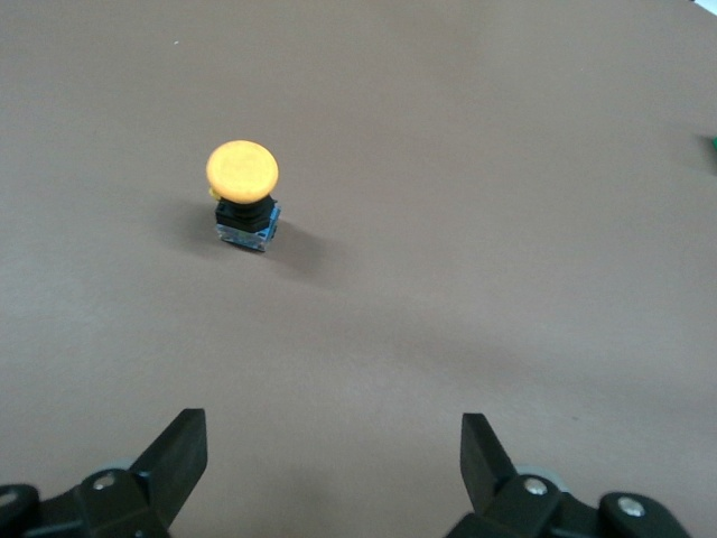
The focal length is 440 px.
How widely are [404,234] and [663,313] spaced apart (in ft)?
0.73

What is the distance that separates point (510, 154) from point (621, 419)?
0.744 ft

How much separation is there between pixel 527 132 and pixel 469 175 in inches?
3.12

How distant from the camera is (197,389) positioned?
26.3cm

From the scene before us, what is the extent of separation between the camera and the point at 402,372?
0.958ft

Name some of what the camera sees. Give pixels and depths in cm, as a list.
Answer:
- button (243, 191): 23.4 cm

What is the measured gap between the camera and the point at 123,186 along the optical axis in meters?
0.30

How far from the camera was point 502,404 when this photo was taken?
29.7 cm

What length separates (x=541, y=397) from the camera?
30.4 centimetres

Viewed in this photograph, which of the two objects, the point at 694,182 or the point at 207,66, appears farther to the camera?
the point at 694,182

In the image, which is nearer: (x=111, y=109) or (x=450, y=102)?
(x=111, y=109)

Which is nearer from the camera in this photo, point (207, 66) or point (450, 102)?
point (207, 66)

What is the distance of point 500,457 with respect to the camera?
12.0 centimetres

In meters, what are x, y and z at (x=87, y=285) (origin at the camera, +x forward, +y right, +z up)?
(0.272, -0.173, -0.007)

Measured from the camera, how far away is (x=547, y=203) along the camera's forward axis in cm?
36.5

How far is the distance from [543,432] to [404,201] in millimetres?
193

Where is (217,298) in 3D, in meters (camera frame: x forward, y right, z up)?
(0.285, -0.095, -0.016)

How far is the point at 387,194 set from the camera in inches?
13.30
